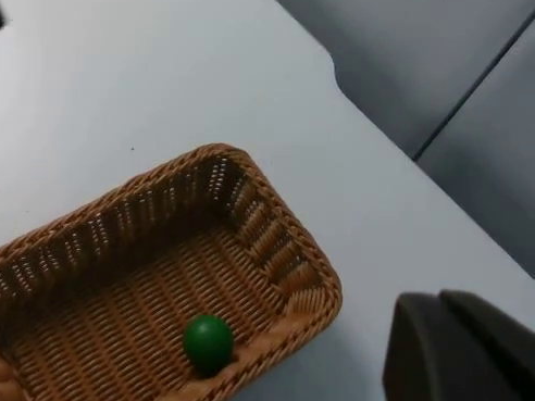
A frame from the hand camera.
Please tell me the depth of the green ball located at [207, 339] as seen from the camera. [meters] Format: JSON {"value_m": 0.538}
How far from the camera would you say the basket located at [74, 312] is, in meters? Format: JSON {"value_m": 0.576}
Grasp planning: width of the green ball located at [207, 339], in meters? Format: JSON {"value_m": 0.043}
